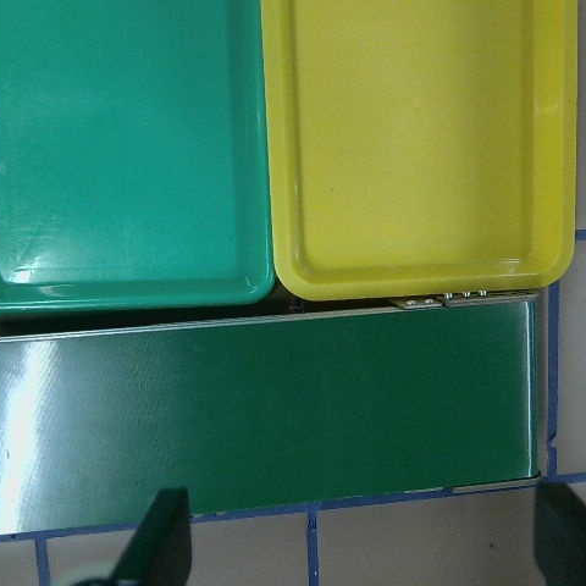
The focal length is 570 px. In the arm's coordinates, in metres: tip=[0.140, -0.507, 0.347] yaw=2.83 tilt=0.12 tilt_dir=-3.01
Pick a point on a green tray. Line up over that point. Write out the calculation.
Green tray: pixel (106, 121)
Going straight down, the gripper lands at: (293, 347)
Offset right in the picture ≈ -0.145 m
Offset up in the picture ≈ 0.183 m
Picture right, in the arm's axes = (cos(yaw), sin(yaw)) = (cos(2.83), sin(2.83)) = (-0.952, 0.307)
Picture up, in the arm's axes = (-sin(yaw), cos(yaw)) = (-0.307, -0.952)
Move = offset right × picture right + offset up × picture up = -0.145 × (-0.952, 0.307) + 0.183 × (-0.307, -0.952) = (0.082, -0.219) m
Goal = tip + move = (0.140, -0.507) + (0.082, -0.219) = (0.222, -0.726) m
Distance to move = √(0.082² + (-0.219)²) = 0.234 m
Lined up before the move (within 0.02 m)? 0.234 ≥ 0.02, so no
